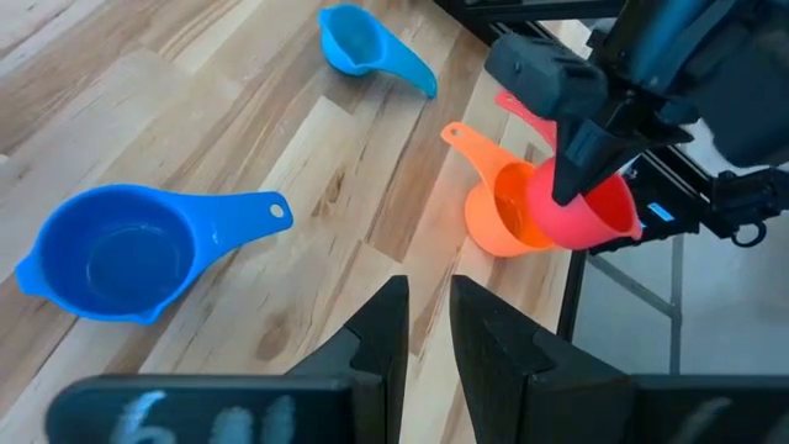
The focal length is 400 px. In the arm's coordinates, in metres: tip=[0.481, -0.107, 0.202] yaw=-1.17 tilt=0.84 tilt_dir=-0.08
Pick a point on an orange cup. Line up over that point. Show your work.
Orange cup: pixel (501, 211)
Spot straight below the gripper: (279, 347)
Offset right in the picture: about 0.175 m
Offset up in the picture: about 0.120 m
Picture right, in the arm's axes = (cos(yaw), sin(yaw)) = (cos(-1.17), sin(-1.17)) = (0.390, -0.921)
Picture up, in the arm's axes = (-sin(yaw), cos(yaw)) = (0.921, 0.390)
Move = offset right * picture right + offset up * picture up = 0.175 * (0.390, -0.921) + 0.120 * (0.921, 0.390) = (0.179, -0.114) m
Goal = tip + move = (0.481, -0.107) + (0.179, -0.114) = (0.660, -0.221) m
Distance to move = sqrt(0.179^2 + (-0.114)^2) = 0.212 m
Lined up already (within 0.02 m)? 0.212 >= 0.02, so no
